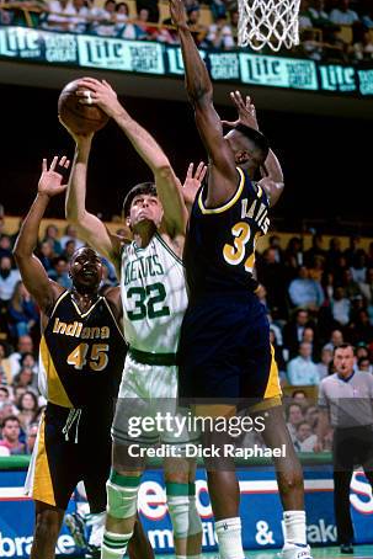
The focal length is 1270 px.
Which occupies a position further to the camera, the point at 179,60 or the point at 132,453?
the point at 179,60

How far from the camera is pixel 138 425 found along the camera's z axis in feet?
24.0

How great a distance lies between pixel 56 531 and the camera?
789cm

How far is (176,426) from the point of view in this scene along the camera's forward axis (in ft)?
23.9

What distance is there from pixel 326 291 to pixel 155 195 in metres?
15.5

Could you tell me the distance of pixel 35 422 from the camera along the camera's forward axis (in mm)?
15139

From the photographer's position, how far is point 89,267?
836 centimetres

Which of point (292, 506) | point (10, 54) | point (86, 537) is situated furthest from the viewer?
point (10, 54)

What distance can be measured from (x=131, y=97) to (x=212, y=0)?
353cm

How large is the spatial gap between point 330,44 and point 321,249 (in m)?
3.80

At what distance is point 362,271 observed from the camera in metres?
24.0

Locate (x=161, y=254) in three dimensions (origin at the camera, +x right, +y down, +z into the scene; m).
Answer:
(-0.14, -0.15, 7.44)

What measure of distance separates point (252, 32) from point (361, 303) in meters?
11.1

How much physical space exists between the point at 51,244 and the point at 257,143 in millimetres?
12699

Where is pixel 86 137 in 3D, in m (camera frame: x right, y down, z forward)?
(-0.59, -0.85, 7.62)

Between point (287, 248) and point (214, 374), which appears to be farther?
point (287, 248)

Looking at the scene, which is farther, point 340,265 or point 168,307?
point 340,265

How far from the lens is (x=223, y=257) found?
6.96m

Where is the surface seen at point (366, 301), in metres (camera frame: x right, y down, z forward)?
(3.29, 0.39, 23.37)

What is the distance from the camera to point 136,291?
24.4 ft

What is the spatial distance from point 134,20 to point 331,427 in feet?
33.4

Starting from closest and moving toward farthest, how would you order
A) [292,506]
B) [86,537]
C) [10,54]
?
[292,506] < [86,537] < [10,54]

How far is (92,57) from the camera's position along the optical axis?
21481 mm
